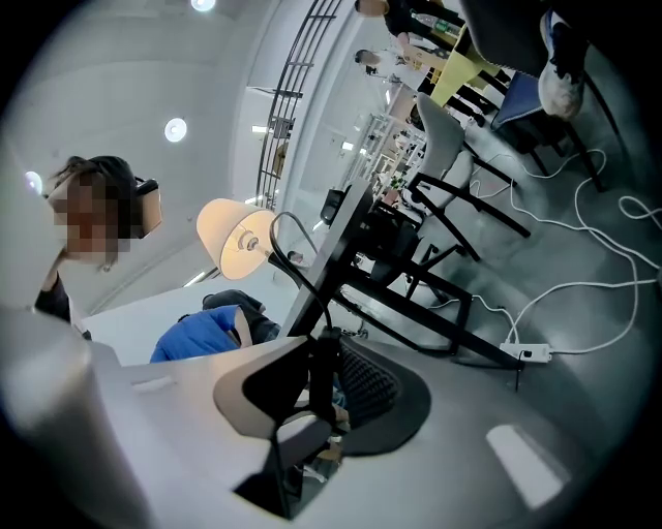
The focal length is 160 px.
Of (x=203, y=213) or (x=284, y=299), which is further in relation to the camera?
(x=284, y=299)

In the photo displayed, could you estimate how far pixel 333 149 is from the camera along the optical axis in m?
3.711

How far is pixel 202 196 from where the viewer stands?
3877 millimetres

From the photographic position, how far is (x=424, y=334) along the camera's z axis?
0.929 metres

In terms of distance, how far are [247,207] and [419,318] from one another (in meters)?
0.495

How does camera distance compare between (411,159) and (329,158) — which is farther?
(329,158)

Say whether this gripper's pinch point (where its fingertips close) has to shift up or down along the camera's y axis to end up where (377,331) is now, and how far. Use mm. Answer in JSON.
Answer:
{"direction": "down", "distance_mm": 734}

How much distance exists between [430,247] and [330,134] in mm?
3549

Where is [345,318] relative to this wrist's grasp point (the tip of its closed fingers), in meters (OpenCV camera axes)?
(0.249, 0.733, 1.933)

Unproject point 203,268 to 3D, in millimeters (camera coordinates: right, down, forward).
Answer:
(-4894, 283, 5185)

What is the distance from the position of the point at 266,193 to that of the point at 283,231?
1.205 metres

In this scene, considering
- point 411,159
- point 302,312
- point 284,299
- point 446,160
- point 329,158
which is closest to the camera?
point 302,312

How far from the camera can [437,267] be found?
3.894 ft

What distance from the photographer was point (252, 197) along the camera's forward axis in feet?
17.751

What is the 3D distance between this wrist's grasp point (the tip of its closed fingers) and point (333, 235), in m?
0.112

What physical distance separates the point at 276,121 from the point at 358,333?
4.490 meters

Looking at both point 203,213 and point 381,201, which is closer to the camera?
point 203,213

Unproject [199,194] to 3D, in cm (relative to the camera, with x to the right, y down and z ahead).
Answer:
(-392.4, -201.9, 375.2)

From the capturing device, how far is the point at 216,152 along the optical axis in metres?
3.326

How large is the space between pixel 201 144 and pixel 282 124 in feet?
7.527

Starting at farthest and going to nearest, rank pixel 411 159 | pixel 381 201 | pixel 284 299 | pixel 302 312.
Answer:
1. pixel 411 159
2. pixel 284 299
3. pixel 381 201
4. pixel 302 312

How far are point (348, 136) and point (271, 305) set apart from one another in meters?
4.668

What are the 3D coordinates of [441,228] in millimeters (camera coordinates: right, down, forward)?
(1190, -338, 1421)

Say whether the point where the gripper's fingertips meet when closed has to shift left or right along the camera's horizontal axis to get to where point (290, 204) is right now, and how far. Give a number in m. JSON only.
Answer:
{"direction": "left", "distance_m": 0.929}

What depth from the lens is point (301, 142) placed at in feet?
8.872

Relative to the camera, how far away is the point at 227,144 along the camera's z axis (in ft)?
11.108

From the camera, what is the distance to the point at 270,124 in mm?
2849
